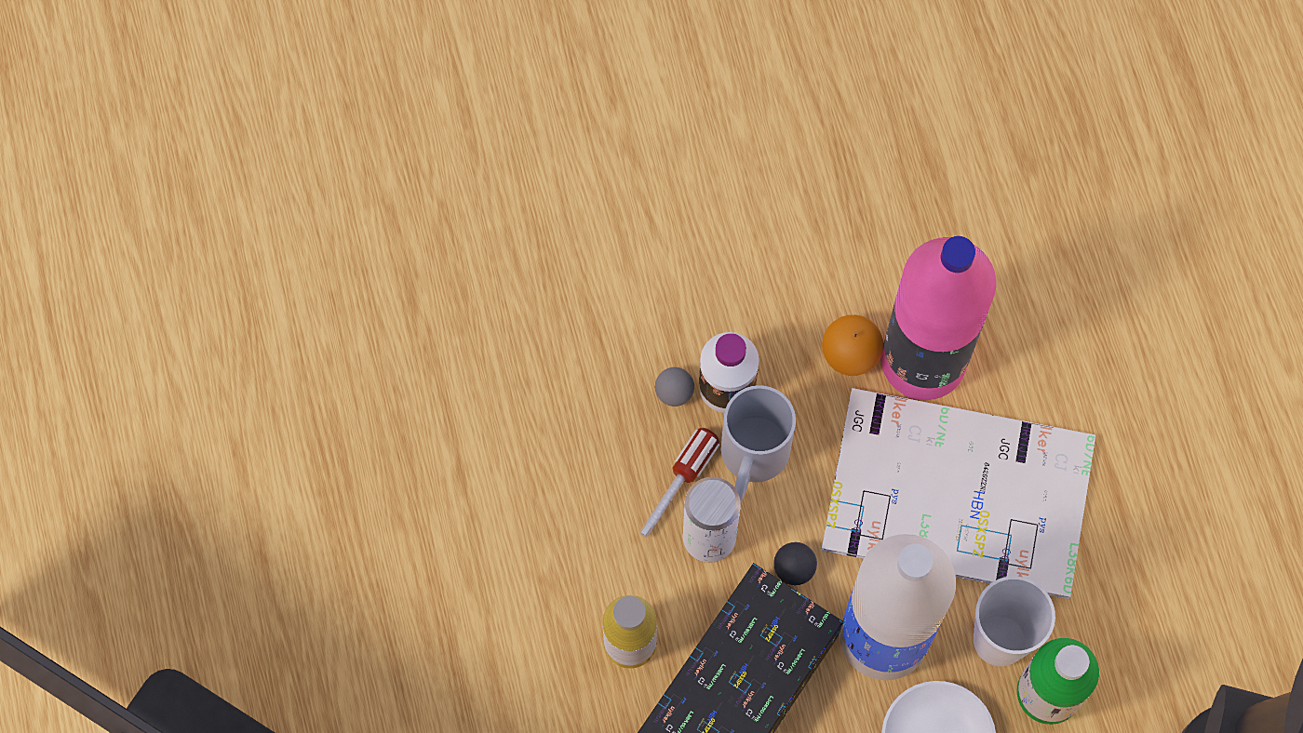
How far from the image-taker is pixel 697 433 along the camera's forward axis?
261.1cm

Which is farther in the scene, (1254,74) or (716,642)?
(1254,74)

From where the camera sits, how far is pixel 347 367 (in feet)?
8.713

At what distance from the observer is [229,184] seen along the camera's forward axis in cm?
271.8

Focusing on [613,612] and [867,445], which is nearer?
[613,612]

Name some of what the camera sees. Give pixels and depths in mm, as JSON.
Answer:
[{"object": "bottle", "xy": [896, 606], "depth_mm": 2317}]

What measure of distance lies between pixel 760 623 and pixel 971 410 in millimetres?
328

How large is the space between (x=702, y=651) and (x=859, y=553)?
0.659 feet

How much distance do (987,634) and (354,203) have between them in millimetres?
785

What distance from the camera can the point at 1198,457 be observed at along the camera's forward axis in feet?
8.623

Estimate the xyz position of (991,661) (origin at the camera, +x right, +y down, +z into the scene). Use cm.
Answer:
(33.1, 28.8, 254.3)

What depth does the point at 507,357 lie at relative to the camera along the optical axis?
8.725 ft

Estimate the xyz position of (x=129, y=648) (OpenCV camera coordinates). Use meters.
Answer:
(-0.512, 0.278, 2.565)

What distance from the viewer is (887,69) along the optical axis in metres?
2.760

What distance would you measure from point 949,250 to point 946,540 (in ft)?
1.176

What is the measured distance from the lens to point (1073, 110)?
2746mm

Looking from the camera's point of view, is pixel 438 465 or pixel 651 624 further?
pixel 438 465

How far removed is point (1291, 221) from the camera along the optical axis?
270.8 centimetres
